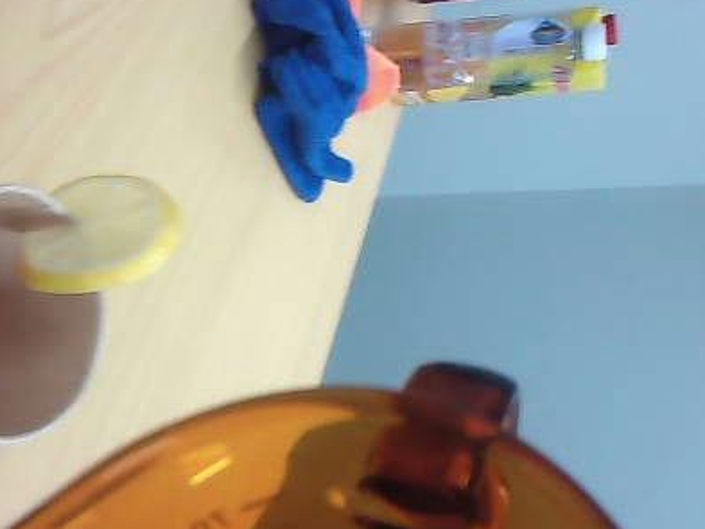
Input: Give the depth of the spot at [402, 468] relative to the camera. Answer in a sentence.
Output: The estimated depth of the spot at [402, 468] from the camera is 7.5 cm.
Input: Give the depth of the spot at [418, 119] relative to the camera. Answer in a sentence.
Output: The estimated depth of the spot at [418, 119] from the camera is 233.3 cm.
Input: Give the depth of the spot at [219, 113] relative to the camera. Answer in a sentence.
Output: The estimated depth of the spot at [219, 113] from the camera is 55.8 cm.
Input: Give the depth of the spot at [452, 138] relative to the camera. Answer in a sentence.
Output: The estimated depth of the spot at [452, 138] from the camera is 236.6 cm.
Input: Give the depth of the spot at [652, 199] relative to the camera. Answer in a sentence.
Output: The estimated depth of the spot at [652, 199] from the camera is 231.2 cm.
Input: Give the depth of the spot at [433, 422] relative to the camera. Answer in a sentence.
Output: The estimated depth of the spot at [433, 422] from the camera is 7.4 cm.
Input: Less than 3.5 cm between the lens and the spot at [483, 390]?
Output: nope
Input: How far apart are the spot at [433, 422] and the spot at [452, 138] in real space, point to point? Answer in a sentence.
Output: The real-world distance between the spot at [433, 422] and the spot at [452, 138] is approximately 234.0 cm.
